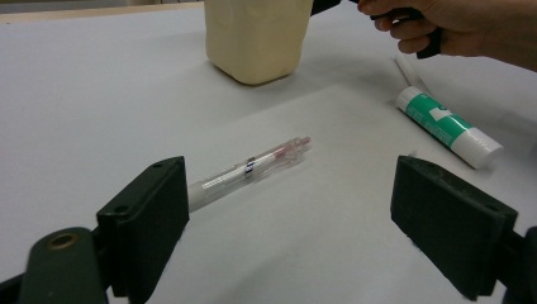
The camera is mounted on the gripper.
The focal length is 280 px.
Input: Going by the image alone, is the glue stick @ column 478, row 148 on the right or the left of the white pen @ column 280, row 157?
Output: right
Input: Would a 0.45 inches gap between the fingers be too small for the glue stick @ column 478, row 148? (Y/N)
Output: Y
